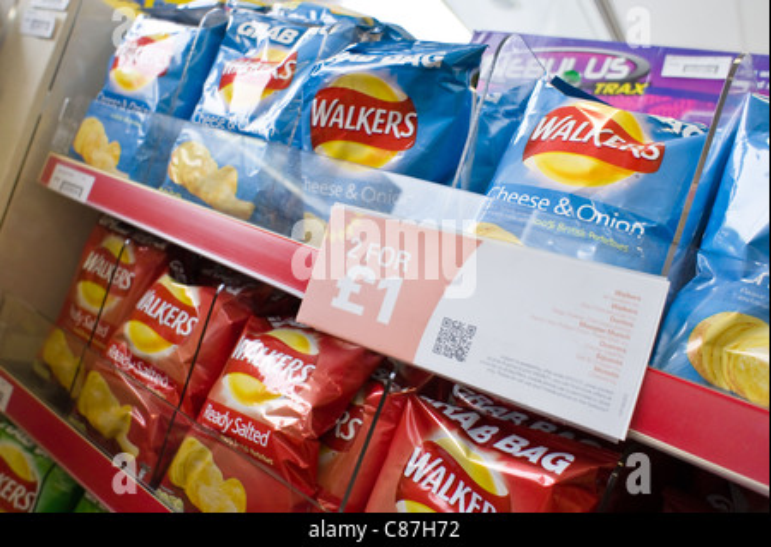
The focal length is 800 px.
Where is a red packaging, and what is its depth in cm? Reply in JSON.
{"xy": [485, 467], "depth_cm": 51.2}
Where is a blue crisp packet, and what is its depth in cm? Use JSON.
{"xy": [598, 182], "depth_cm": 49.5}
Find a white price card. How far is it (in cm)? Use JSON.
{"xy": [490, 314], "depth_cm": 44.9}
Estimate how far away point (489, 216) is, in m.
0.510
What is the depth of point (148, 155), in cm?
75.3
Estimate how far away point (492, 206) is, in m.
0.513
